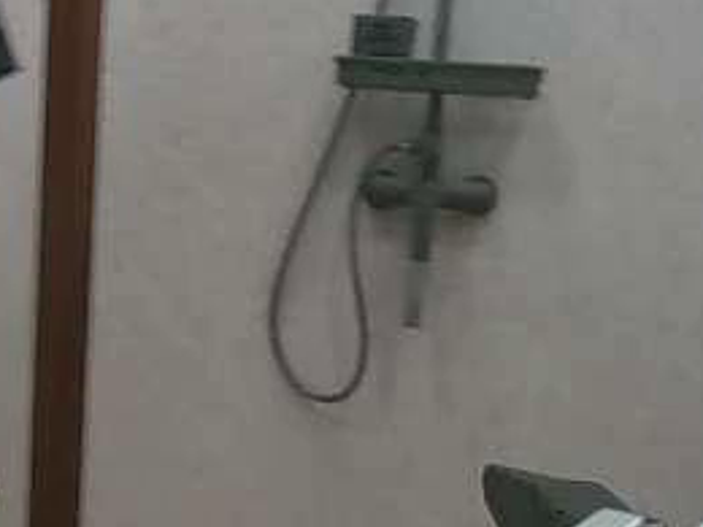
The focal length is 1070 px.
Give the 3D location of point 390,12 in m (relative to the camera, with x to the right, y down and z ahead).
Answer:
(0.055, -0.370, 1.594)

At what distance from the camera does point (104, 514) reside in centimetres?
173.9

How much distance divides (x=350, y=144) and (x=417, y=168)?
0.118 meters

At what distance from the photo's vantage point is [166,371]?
1.701 m

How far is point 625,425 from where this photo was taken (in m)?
1.634

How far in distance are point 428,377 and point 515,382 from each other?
0.126 meters

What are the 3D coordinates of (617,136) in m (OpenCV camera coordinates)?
(0.372, -0.181, 1.588)

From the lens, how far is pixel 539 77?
1.492m

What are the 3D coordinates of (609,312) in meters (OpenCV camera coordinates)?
(0.366, 0.070, 1.618)

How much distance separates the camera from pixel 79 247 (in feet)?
2.920

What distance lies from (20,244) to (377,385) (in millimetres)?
615

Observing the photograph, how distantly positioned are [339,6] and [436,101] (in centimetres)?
21.4

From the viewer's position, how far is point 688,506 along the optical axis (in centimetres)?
163.3

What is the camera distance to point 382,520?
1690mm

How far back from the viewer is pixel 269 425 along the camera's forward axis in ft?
5.552

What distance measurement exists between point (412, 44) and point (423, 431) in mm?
582

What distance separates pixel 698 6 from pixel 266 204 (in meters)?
0.669

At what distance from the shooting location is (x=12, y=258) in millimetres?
1706
